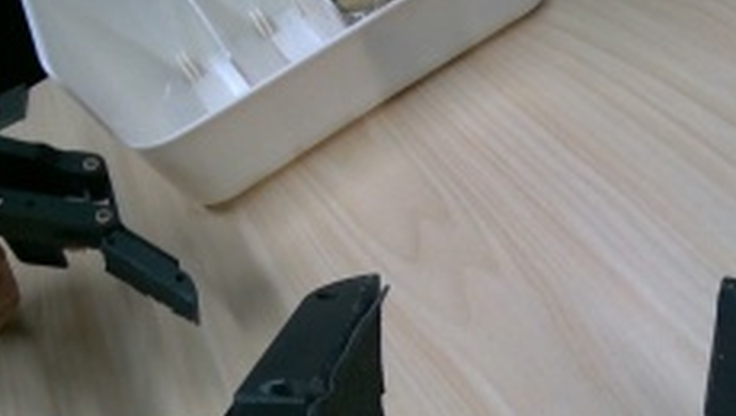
[request] Compute the depth of the point at (x=520, y=392) in camera coordinates. Answer in a sentence.
[reply] The estimated depth of the point at (x=520, y=392) from the camera is 22.4 cm.
[request] Compute the depth of the point at (x=91, y=411) in camera coordinates. Answer in a sentence.
[reply] The estimated depth of the point at (x=91, y=411) from the camera is 30.2 cm.
[request] Compute the depth of the point at (x=596, y=334) in camera coordinates. Answer in a sentence.
[reply] The estimated depth of the point at (x=596, y=334) from the camera is 22.6 cm.
[request] Compute the depth of the point at (x=219, y=276) in camera coordinates. Answer in a sentence.
[reply] The estimated depth of the point at (x=219, y=276) from the camera is 32.6 cm.
